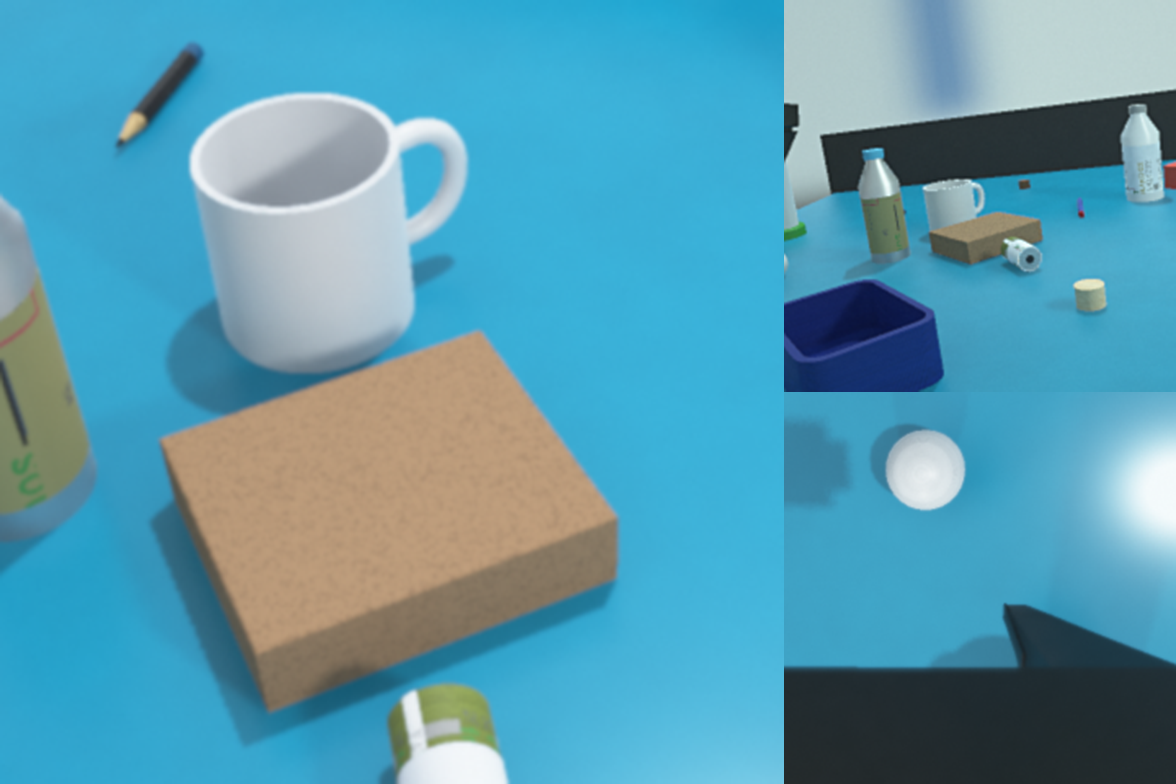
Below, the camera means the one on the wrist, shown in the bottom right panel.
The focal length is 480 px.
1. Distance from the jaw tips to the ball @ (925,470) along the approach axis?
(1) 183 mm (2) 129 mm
(2)
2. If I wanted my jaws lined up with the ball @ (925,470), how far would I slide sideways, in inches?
right 0.6 in
